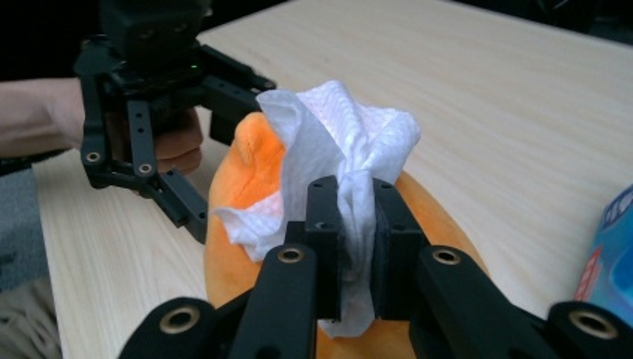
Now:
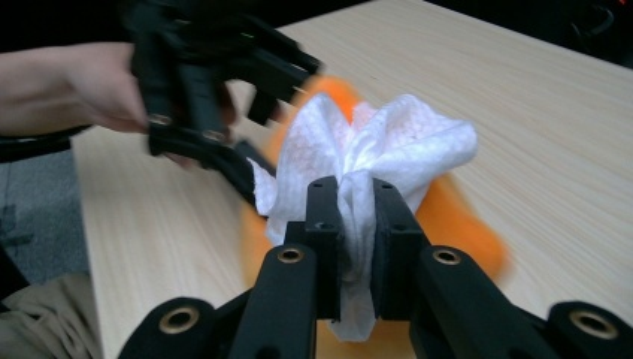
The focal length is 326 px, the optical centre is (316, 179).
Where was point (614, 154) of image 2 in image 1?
[550, 110]
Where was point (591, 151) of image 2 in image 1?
[530, 110]
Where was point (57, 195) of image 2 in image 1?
[38, 211]
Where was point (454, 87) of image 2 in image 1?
[404, 62]
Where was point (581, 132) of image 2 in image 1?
[522, 93]
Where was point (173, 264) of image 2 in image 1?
[130, 249]
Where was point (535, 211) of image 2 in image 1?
[475, 169]
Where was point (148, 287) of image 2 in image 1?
[105, 273]
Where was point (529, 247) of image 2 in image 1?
[468, 201]
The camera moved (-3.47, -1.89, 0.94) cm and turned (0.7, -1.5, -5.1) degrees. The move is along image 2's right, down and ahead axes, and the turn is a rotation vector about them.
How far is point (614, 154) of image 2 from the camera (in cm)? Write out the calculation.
In image 1: (550, 110)
Lens distortion: small
Corrected for the turn = (550, 110) rotated by (-0.7, 1.5, 5.1) degrees = (568, 135)
Shift in x = 568 - 614 = -46 px
Pixels from centre = 568 - 316 = 252 px
Depth = (focal length * move right - pixels from centre * move ahead) / shift = (326 * (-3.47) - 252 * 0.94) / (-46) = (-1131.22 - 236.88) / (-46) = -1368.1 / (-46) = 29.7 cm
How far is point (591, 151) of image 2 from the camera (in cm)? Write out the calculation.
In image 1: (530, 110)
Lens distortion: small
Corrected for the turn = (530, 110) rotated by (-0.7, 1.5, 5.1) degrees = (547, 133)
Shift in x = 547 - 591 = -44 px
Pixels from centre = 547 - 316 = 231 px
Depth = (focal length * move right - pixels from centre * move ahead) / shift = (326 * (-3.47) - 231 * 0.94) / (-44) = (-1131.22 - 217.14) / (-44) = -1348.36 / (-44) = 30.6 cm
